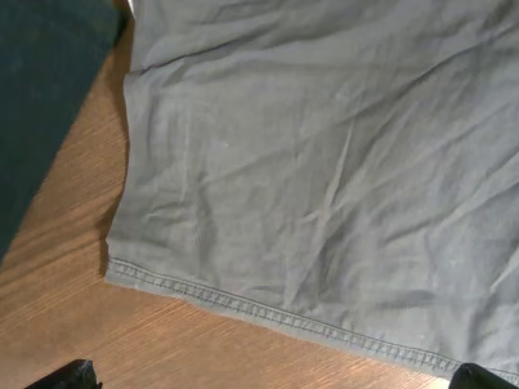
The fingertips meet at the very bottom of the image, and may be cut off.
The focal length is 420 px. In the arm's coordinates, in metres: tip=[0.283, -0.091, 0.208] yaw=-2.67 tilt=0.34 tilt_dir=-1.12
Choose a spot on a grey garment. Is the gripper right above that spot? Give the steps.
Grey garment: at (407, 193)
Going straight down, the gripper lands at: (272, 252)
Gap right in the image ≈ 0.096 m
Gap up in the image ≈ 0.043 m
Image right, in the arm's axes = (cos(yaw), sin(yaw)) = (cos(-2.67), sin(-2.67)) = (-0.891, -0.454)
Image up, in the arm's axes = (-sin(yaw), cos(yaw)) = (0.454, -0.891)
Move = gap right × image right + gap up × image up = 0.096 × (-0.891, -0.454) + 0.043 × (0.454, -0.891) = (-0.066, -0.082) m
Goal = tip + move = (0.283, -0.091) + (-0.066, -0.082) = (0.217, -0.173) m
Length of the move = √((-0.066)² + (-0.082)²) = 0.105 m
Lined up (within 0.02 m)? 0.105 ≥ 0.02, so no
